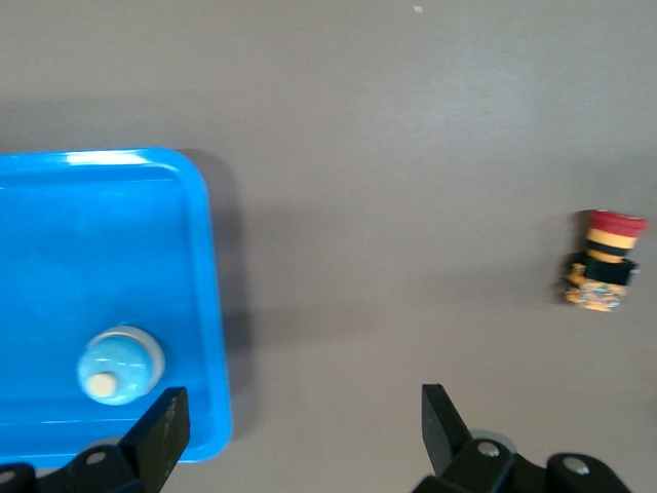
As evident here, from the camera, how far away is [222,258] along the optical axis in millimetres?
333

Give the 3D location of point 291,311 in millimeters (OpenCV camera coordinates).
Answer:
(-34, 55, 342)

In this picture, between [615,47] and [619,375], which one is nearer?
[615,47]

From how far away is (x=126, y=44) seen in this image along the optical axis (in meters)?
0.300

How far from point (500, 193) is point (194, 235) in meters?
0.243

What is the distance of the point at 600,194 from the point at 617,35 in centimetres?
11.9

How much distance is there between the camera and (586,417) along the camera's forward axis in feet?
1.183

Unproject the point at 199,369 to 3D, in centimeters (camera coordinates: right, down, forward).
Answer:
(-11.6, 10.7, 35.0)

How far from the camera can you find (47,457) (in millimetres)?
344

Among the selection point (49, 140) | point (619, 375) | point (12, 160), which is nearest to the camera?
point (12, 160)

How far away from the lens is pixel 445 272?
33.4 cm

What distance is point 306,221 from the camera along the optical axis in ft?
1.070

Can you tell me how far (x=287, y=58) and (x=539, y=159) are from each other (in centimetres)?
21.3

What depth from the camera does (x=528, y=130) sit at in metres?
0.311

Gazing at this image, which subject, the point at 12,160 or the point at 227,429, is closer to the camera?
the point at 12,160

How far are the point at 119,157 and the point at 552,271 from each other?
352 millimetres

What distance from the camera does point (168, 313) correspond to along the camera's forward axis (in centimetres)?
34.0

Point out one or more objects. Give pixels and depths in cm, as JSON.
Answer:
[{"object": "red-capped button", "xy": [605, 260], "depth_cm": 30.6}]
